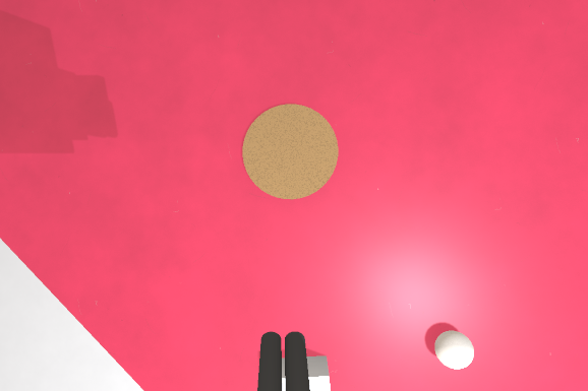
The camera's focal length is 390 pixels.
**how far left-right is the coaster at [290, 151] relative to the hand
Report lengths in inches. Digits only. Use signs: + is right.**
0.4

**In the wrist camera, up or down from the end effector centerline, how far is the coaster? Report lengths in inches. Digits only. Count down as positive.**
-0.2

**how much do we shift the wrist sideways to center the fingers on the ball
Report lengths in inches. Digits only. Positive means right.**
5.6

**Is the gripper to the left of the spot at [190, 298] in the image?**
No.

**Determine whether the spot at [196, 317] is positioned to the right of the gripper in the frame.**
No.

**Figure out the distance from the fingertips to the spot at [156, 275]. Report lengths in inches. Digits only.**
11.6

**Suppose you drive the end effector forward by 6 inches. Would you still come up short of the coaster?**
Yes.

